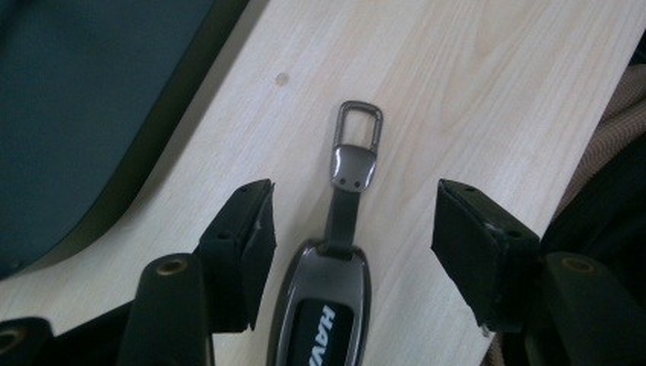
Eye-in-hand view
Input: Compared with the point at (599, 186), is the point at (357, 308) closer to the camera? Reply YES or NO.
Output: YES
Input: Is the metal buckle at (358, 127) nearer than 30 cm to the camera or not? Reply YES or NO.
Output: YES
Input: Give me the depth of the black car key fob at (328, 313). Tell me briefly.
Output: The black car key fob at (328, 313) sits 13.9 cm from the camera.
